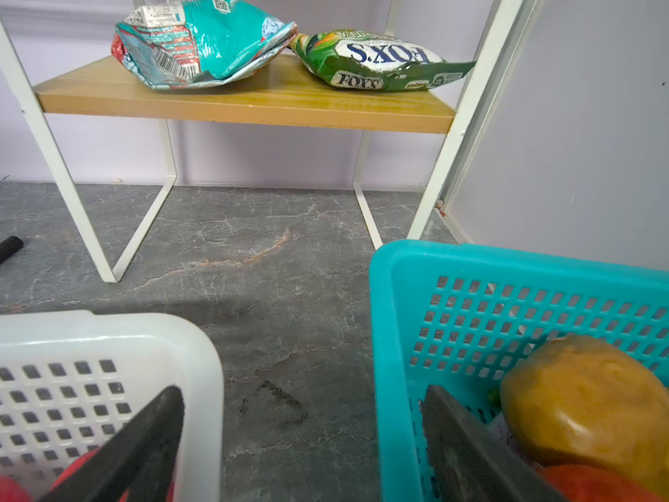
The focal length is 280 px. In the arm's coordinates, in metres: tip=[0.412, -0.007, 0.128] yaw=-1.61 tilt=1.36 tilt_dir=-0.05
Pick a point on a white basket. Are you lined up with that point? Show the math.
White basket: pixel (18, 391)
Spot straight below the gripper: (292, 497)
Gap right in the image ≈ -0.128 m
Gap up in the image ≈ 0.019 m
Image right, in the arm's axes = (cos(yaw), sin(yaw)) = (cos(-1.61), sin(-1.61)) = (-0.039, -0.999)
Image up, in the arm's axes = (-sin(yaw), cos(yaw)) = (0.999, -0.039)
Move = gap right × image right + gap up × image up = -0.128 × (-0.039, -0.999) + 0.019 × (0.999, -0.039) = (0.024, 0.127) m
Target = tip + move = (0.412, -0.007) + (0.024, 0.127) = (0.436, 0.120) m
Distance to move = √(0.024² + 0.127²) = 0.129 m
Lined up (within 0.02 m)? 0.129 ≥ 0.02, so no
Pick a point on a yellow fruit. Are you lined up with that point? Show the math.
Yellow fruit: pixel (589, 408)
Spot straight below the gripper: (292, 497)
Gap right in the image ≈ 0.140 m
Gap up in the image ≈ 0.013 m
Image right, in the arm's axes = (cos(yaw), sin(yaw)) = (cos(-1.61), sin(-1.61)) = (-0.039, -0.999)
Image up, in the arm's axes = (-sin(yaw), cos(yaw)) = (0.999, -0.039)
Move = gap right × image right + gap up × image up = 0.140 × (-0.039, -0.999) + 0.013 × (0.999, -0.039) = (0.008, -0.140) m
Target = tip + move = (0.412, -0.007) + (0.008, -0.140) = (0.420, -0.147) m
Distance to move = √(0.008² + (-0.140)²) = 0.140 m
Lined up (within 0.02 m)? 0.140 ≥ 0.02, so no
